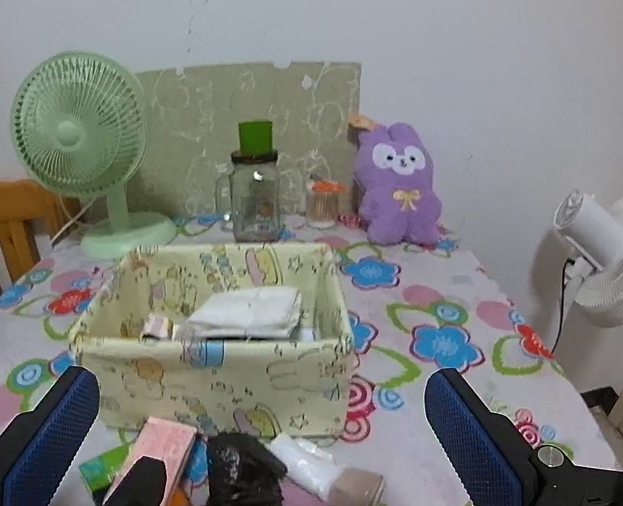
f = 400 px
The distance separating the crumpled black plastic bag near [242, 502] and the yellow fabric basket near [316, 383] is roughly 9.1 cm.
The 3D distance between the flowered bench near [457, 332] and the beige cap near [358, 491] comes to 23.6 cm.
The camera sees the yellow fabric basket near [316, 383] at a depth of 25.1 cm.
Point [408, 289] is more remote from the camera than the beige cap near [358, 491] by 27.2 cm.
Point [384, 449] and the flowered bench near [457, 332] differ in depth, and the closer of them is point [384, 449].
